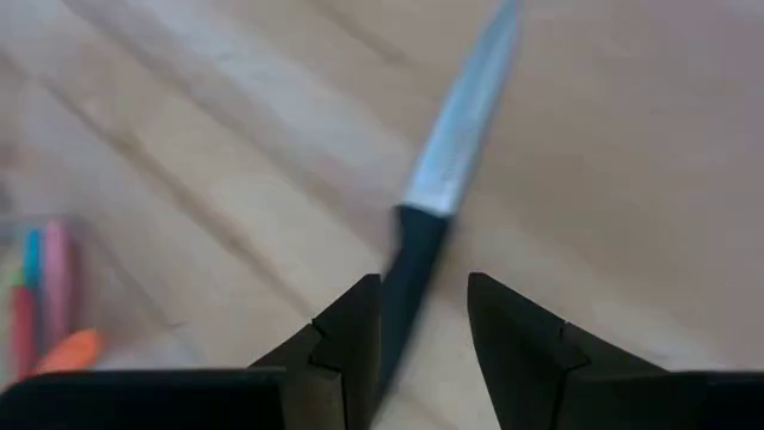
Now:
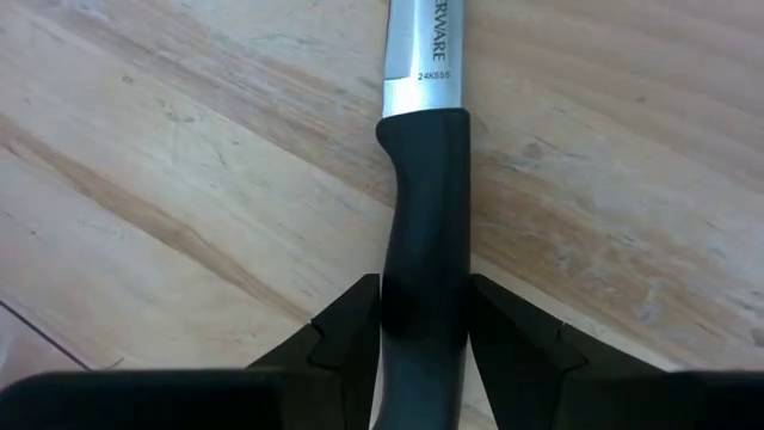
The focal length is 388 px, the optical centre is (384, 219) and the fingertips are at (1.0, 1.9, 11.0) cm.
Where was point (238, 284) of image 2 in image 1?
[273, 281]
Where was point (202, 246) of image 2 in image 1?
[255, 254]
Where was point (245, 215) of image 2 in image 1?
[285, 241]
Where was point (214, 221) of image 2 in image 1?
[266, 240]
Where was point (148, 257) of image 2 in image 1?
[213, 255]
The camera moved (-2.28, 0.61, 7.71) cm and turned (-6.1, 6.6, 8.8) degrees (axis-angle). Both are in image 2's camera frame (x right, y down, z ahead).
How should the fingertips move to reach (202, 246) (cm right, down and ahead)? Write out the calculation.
Match in image 1: (255, 254)
Lens distortion: small
Corrected for the turn = (255, 254) rotated by (6.1, -6.6, -8.8) degrees = (208, 237)
Shift in y = 237 - 246 = -9 px, too small to triangulate
Depth by eye ≈ 9.8 cm
Right of the camera = (x - centre x) · depth / focal length = (202 - 384) · 9.8 / 388 = -4.6 cm
Down from the camera = (y - centre y) · depth / focal length = (246 - 219) · 9.8 / 388 = 0.7 cm
From the fingertips = (right, down, depth) - fingertips = (-4.6, 0.7, 9.8) - (1.0, 1.9, 11.0) = (-5.6, -1.2, -1.2) cm
Between the fingers? no
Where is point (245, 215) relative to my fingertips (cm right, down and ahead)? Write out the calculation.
Match in image 1: (285, 241)
Lens distortion: small
Corrected for the turn = (285, 241) rotated by (6.1, -6.6, -8.8) degrees = (238, 219)
Shift in x = 238 - 245 = -7 px, too small to triangulate
Depth by eye ≈ 9.4 cm
Right of the camera = (x - centre x) · depth / focal length = (245 - 384) · 9.4 / 388 = -3.4 cm
Down from the camera = (y - centre y) · depth / focal length = (215 - 219) · 9.4 / 388 = -0.1 cm
From the fingertips = (right, down, depth) - fingertips = (-3.4, -0.1, 9.4) - (1.0, 1.9, 11.0) = (-4.4, -2.0, -1.6) cm
Between the fingers? no
